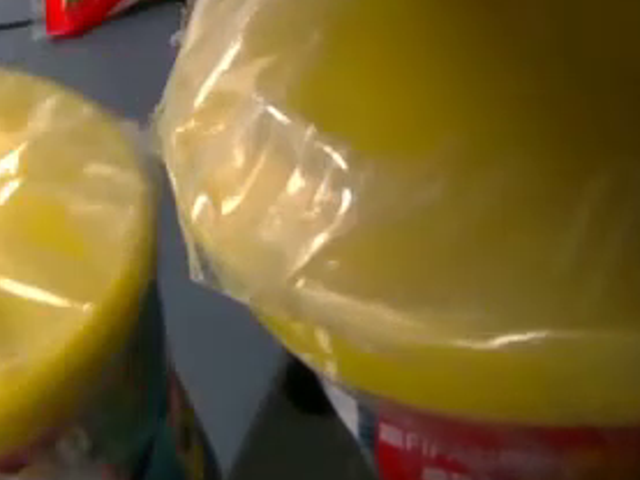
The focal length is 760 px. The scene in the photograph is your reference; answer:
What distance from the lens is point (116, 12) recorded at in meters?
0.511

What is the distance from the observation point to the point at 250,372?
0.326 meters

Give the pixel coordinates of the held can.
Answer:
(551, 192)

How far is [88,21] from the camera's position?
0.502m

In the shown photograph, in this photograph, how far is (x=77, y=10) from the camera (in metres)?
0.498
